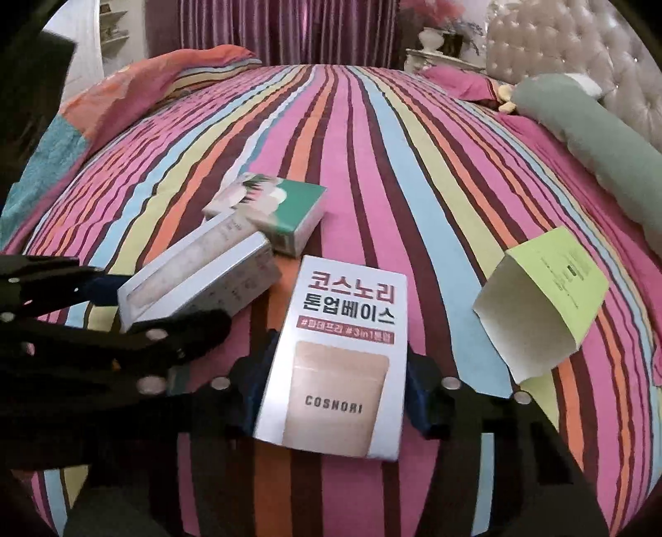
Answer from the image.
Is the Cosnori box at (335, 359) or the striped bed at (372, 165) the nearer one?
The Cosnori box
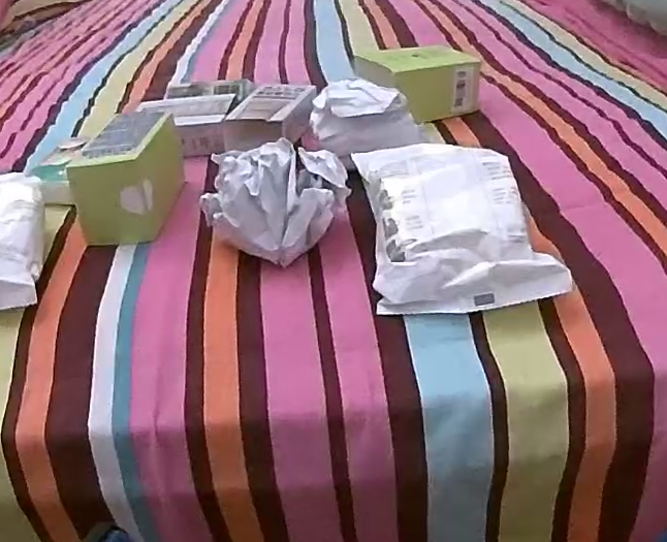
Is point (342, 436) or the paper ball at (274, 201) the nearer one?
Point (342, 436)
